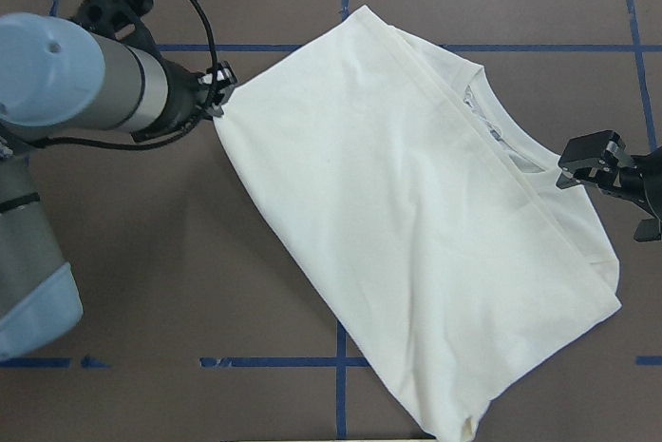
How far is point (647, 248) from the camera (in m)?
0.805
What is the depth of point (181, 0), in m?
0.929
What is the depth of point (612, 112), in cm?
86.9
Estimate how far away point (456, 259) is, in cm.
79.1
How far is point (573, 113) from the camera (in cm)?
86.7
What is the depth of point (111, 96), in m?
0.500
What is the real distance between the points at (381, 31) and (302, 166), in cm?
22.1
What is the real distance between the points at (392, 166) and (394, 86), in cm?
10.8
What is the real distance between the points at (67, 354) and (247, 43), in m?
0.437
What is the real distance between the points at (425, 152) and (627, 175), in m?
0.327
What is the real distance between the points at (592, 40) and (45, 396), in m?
0.804
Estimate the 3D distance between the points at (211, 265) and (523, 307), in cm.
36.9
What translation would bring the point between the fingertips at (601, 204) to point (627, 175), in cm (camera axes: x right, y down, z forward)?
-1.4, -3.5, -9.7
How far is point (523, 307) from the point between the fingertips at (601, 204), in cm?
18.5
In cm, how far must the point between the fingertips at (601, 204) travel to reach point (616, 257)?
18.8
